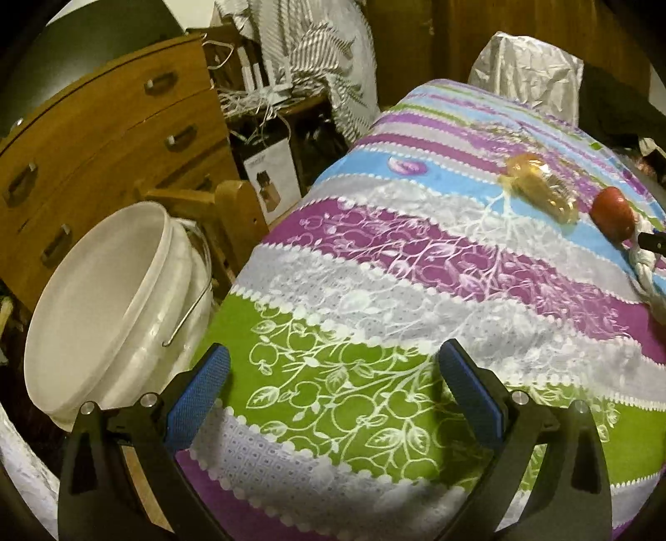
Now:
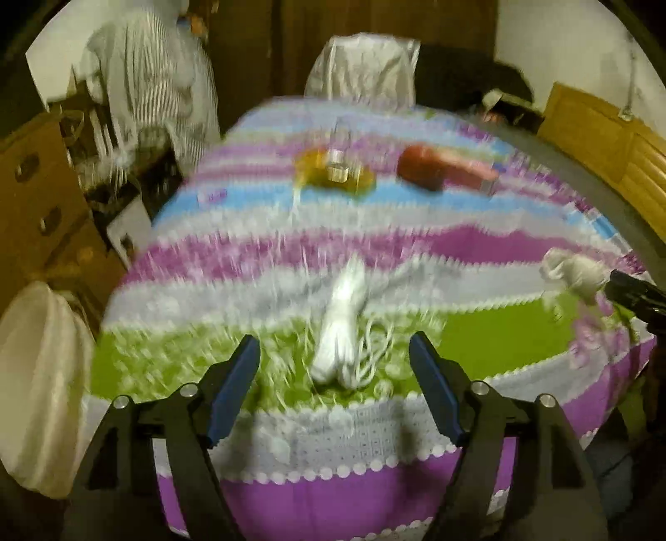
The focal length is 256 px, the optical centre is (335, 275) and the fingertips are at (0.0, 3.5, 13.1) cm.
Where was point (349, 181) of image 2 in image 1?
[560, 206]
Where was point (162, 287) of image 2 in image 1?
[348, 269]
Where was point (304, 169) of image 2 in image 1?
[516, 174]
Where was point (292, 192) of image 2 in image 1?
[502, 198]
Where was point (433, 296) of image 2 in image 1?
[620, 383]
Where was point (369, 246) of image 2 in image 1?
[579, 301]
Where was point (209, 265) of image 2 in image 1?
[417, 260]
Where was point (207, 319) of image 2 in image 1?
[423, 342]
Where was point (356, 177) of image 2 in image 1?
[569, 205]
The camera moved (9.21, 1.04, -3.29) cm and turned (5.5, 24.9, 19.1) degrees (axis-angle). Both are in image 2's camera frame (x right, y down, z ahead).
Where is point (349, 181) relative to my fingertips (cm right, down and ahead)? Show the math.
In image 1: (560, 206)
Lens distortion: too large to triangulate
Estimated depth ≈ 31.7 cm
Right of the camera ≈ 1.7 cm
Down from the camera ≈ -12.3 cm
Offset = (right, down, depth) − fingertips = (1.7, -12.3, 31.7) − (0.0, 3.5, 13.1) = (1.7, -15.8, 18.6) cm
Between the fingers? no
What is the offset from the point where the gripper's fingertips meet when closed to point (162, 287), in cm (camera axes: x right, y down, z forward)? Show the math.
In image 1: (348, 269)
Lens distortion: too large to triangulate
Estimated depth ≈ 19.0 cm
Right of the camera ≈ -15.4 cm
Down from the camera ≈ 1.0 cm
Offset = (right, down, depth) − fingertips = (-15.4, 1.0, 19.0) − (0.0, 3.5, 13.1) = (-15.4, -2.5, 5.9) cm
Between the fingers? no
